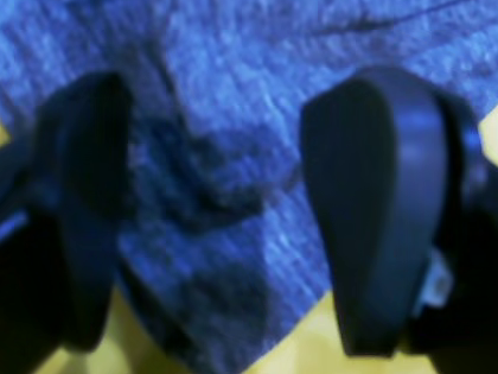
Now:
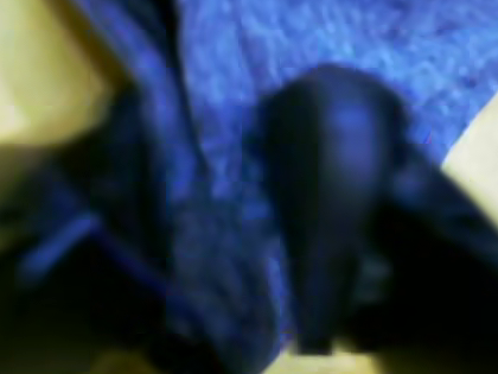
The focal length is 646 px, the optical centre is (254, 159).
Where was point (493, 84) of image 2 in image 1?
out of view
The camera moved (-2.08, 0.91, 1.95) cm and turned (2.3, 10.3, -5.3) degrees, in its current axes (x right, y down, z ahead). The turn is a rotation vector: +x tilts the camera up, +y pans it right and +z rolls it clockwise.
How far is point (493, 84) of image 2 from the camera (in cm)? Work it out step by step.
Match in image 1: out of view, so can't triangulate
Estimated depth ≈ 16.9 cm
